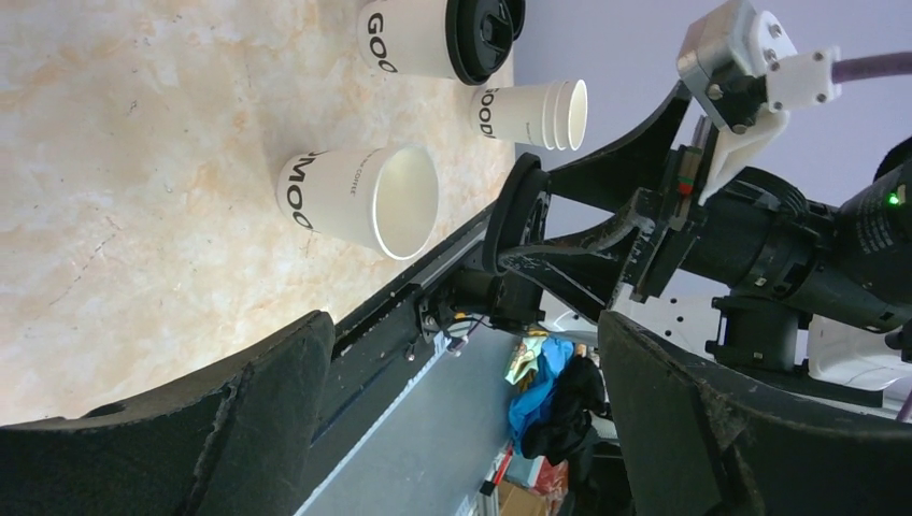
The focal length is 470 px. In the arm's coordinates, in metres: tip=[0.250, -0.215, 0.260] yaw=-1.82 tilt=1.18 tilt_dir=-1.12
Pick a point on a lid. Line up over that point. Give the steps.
Lid: pixel (480, 22)
Going straight down, the gripper lands at: (85, 244)
Offset right in the image: about 0.242 m
Offset up in the image: about 0.155 m
Image right, in the arm's axes = (cos(yaw), sin(yaw)) = (cos(-1.82), sin(-1.82)) = (-0.247, -0.969)
Image up, in the arm's axes = (-sin(yaw), cos(yaw)) = (0.969, -0.247)
Move = offset right * image right + offset up * image up = 0.242 * (-0.247, -0.969) + 0.155 * (0.969, -0.247) = (0.090, -0.273) m
New position = tip + move = (0.250, -0.215) + (0.090, -0.273) = (0.340, -0.488) m
Distance to move = sqrt(0.090^2 + (-0.273)^2) = 0.287 m
Lined up to begin with (within 0.02 m)? 0.287 >= 0.02, so no
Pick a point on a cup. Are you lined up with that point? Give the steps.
Cup: pixel (359, 196)
Going straight down, the gripper lands at: (85, 244)
Offset right in the image: about 0.127 m
Offset up in the image: about 0.021 m
Image right, in the arm's axes = (cos(yaw), sin(yaw)) = (cos(-1.82), sin(-1.82)) = (-0.247, -0.969)
Image up, in the arm's axes = (-sin(yaw), cos(yaw)) = (0.969, -0.247)
Move = offset right * image right + offset up * image up = 0.127 * (-0.247, -0.969) + 0.021 * (0.969, -0.247) = (-0.011, -0.128) m
New position = tip + move = (0.250, -0.215) + (-0.011, -0.128) = (0.239, -0.343) m
Distance to move = sqrt((-0.011)^2 + (-0.128)^2) = 0.128 m
Lined up (within 0.02 m)? 0.128 >= 0.02, so no
